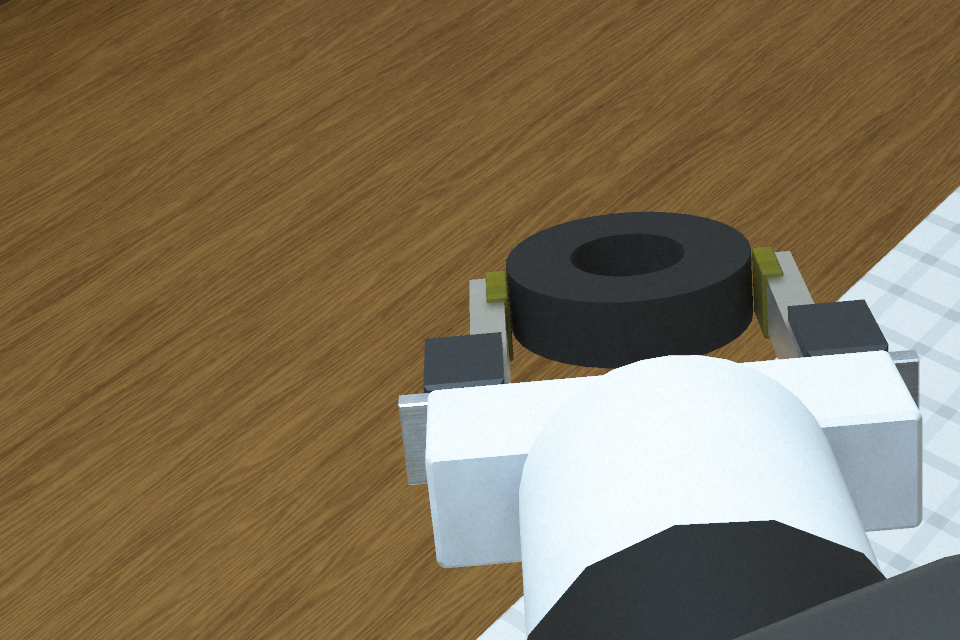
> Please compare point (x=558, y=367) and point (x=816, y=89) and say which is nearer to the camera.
point (x=558, y=367)
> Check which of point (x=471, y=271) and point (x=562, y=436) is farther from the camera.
point (x=471, y=271)
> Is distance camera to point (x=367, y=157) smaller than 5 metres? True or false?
True.
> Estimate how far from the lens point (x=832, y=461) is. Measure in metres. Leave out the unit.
0.37
